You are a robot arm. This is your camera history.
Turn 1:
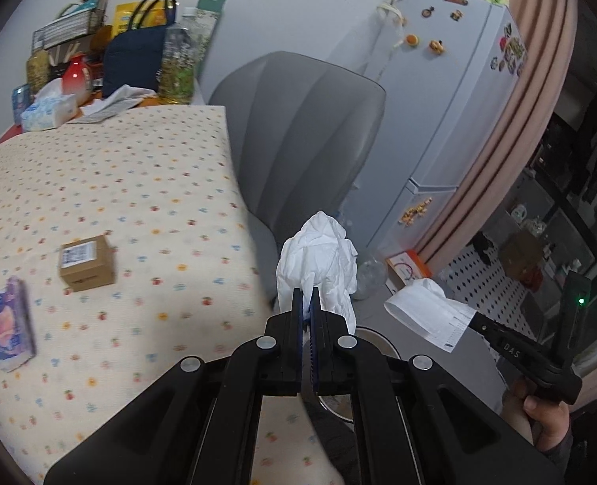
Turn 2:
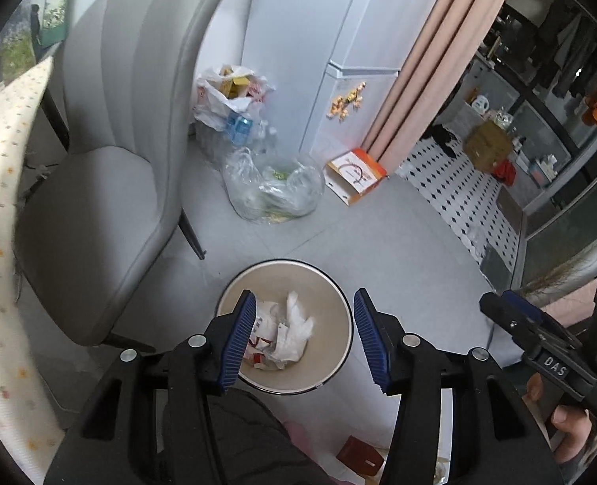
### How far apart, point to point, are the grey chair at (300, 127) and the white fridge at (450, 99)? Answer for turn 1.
Around 58.2 centimetres.

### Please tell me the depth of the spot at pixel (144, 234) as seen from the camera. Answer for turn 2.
Around 38.3 centimetres.

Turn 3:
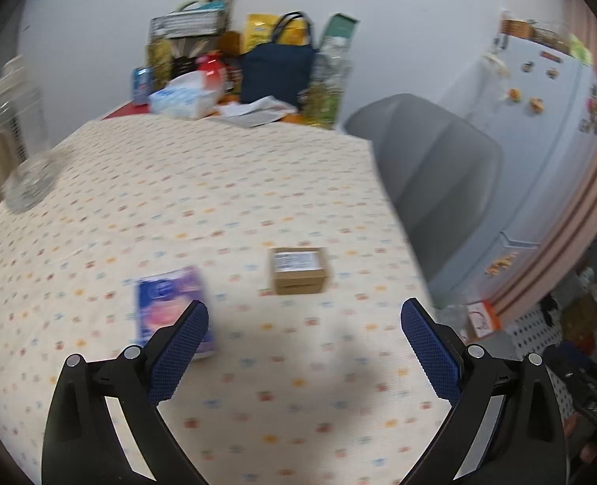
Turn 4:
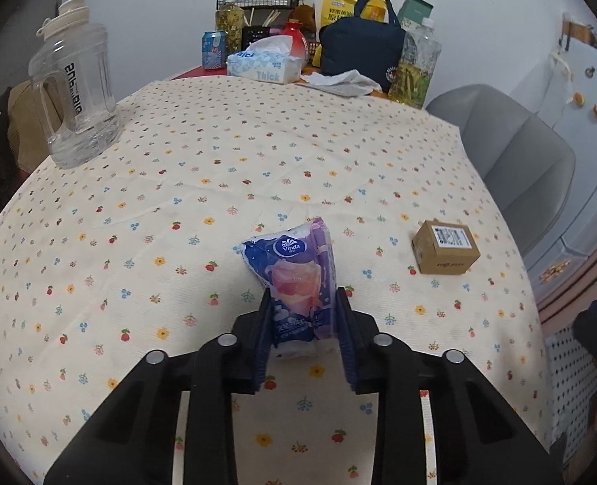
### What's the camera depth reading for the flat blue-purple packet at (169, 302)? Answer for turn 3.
Around 15.7 centimetres.

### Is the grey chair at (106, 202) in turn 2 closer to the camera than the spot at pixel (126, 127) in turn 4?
No.

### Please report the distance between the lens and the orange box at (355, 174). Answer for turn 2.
Around 107.5 centimetres.

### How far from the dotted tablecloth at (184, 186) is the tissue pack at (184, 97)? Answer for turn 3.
Around 27.6 centimetres.

